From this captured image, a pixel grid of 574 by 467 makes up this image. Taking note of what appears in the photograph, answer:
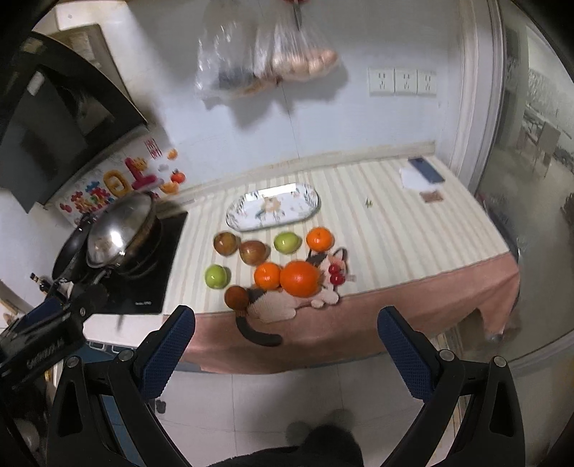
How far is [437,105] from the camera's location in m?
0.534

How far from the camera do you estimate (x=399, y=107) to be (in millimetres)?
568

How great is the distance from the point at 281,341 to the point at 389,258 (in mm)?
309

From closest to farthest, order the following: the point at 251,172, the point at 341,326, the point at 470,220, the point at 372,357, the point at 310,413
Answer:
the point at 341,326 < the point at 470,220 < the point at 251,172 < the point at 310,413 < the point at 372,357

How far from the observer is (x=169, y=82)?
0.452 meters

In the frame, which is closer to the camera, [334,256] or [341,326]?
[341,326]

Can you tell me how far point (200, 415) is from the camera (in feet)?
3.090

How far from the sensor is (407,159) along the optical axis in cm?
69.1

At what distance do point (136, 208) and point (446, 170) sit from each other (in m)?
1.071

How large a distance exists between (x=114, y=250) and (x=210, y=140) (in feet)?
1.491

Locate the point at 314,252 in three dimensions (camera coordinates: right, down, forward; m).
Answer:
(0.072, 0.020, 0.540)

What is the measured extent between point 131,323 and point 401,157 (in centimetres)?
107.7

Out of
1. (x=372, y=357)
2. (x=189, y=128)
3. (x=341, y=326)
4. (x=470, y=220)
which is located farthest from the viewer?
(x=372, y=357)

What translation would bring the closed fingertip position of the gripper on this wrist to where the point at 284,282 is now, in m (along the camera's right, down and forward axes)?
(-0.003, 0.043, 0.327)

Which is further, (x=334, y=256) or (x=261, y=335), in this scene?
(x=334, y=256)

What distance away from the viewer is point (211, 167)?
725 millimetres

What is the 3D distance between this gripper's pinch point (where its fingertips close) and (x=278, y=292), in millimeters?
372

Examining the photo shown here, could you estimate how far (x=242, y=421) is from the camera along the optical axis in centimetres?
89.8

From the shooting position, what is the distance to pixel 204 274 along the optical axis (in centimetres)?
57.1

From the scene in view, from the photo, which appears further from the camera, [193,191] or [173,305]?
[193,191]

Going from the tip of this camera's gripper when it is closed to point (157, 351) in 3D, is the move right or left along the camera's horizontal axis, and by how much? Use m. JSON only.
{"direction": "left", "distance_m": 0.055}

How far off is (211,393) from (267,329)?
3.235 feet

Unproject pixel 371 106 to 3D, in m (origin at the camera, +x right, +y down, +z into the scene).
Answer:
(0.278, -0.443, 0.573)

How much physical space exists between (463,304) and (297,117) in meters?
0.694

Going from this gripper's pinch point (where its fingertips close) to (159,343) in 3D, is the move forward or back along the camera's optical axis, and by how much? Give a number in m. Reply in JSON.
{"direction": "back", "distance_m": 0.052}

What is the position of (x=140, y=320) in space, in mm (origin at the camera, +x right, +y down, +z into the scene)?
(-421, 223, 518)

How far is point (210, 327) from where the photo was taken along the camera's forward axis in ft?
1.543
